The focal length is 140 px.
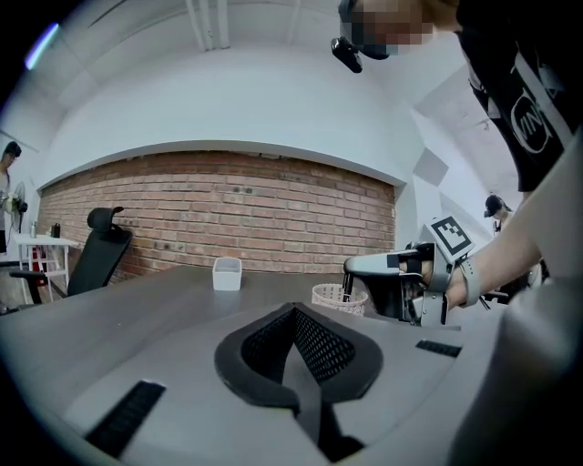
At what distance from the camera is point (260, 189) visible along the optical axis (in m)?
0.765

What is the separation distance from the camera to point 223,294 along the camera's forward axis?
1.256 feet

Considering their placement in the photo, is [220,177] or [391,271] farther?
[220,177]

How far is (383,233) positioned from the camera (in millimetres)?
906

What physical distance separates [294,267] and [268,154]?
708 mm

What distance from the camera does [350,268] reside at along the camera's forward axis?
192mm

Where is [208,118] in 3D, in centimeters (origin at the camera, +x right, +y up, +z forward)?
(-48.8, 67.1, 59.0)

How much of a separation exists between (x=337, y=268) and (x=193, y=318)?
773mm

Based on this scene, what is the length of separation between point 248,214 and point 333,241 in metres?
0.534

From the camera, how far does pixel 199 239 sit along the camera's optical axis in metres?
0.683

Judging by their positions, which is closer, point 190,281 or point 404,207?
point 190,281

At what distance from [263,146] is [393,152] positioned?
0.952m

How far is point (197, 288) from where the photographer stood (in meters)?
0.388

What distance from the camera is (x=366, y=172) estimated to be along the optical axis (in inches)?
32.04

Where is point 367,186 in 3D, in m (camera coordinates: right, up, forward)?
(0.556, 0.345, 0.904)

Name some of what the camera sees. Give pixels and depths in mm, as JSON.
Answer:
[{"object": "marker", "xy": [346, 290], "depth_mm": 195}]

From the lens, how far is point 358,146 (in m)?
0.750

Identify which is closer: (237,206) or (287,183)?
(237,206)
